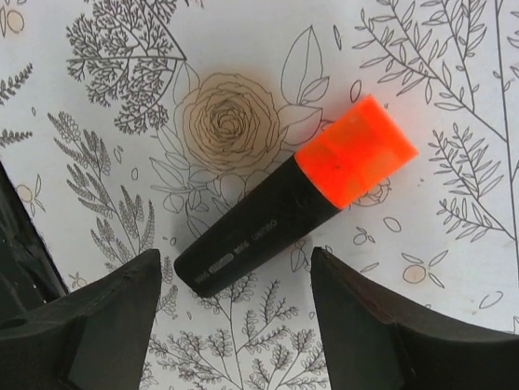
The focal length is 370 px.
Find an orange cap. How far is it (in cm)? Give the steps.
Position in the image: (363, 147)
Endpoints: (316, 186), (394, 123)
Size in the image = sqrt((394 - 316)**2 + (186 - 123)**2) = 100 px
Physical size ~ 3.2 cm
Distance from the camera = focal length * physical size / size in the image = 370 * 3.2 / 100 = 11.8 cm
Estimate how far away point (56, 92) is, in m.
0.147
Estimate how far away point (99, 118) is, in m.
0.148
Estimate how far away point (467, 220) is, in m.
0.140
